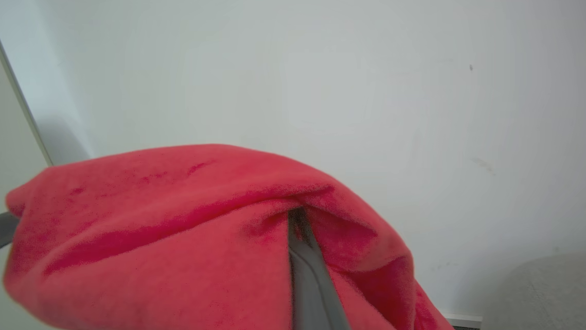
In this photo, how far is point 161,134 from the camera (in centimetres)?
71.3

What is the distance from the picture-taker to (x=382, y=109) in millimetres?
475

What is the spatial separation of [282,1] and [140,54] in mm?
405

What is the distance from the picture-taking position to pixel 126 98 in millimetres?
725

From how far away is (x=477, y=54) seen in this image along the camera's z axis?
0.398 m

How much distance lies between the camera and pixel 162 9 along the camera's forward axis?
1.908 feet

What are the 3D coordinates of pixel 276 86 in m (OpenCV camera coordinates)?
(-0.037, -0.162, 0.539)

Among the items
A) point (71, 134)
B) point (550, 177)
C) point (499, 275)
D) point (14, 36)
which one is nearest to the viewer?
point (550, 177)

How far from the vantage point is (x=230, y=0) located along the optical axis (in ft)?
1.699

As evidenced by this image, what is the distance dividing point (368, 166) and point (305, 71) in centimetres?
22.5

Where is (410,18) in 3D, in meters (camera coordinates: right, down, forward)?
(0.184, -0.230, 0.418)

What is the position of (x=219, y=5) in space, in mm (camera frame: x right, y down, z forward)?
(-150, -320, 530)

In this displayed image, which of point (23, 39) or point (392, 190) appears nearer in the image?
point (392, 190)

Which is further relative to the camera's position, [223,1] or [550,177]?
[223,1]

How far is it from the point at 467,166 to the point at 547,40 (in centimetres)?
20.7

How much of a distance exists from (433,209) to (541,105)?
233 millimetres

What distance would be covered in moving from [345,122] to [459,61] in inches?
7.94

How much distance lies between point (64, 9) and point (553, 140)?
1.171 meters

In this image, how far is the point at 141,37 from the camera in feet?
2.066

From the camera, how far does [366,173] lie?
0.524 metres

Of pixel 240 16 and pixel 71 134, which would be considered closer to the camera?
pixel 240 16

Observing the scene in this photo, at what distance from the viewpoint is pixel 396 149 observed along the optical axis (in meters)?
0.486

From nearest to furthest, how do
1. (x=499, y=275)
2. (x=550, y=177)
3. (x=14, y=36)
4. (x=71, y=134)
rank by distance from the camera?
(x=550, y=177) → (x=499, y=275) → (x=14, y=36) → (x=71, y=134)
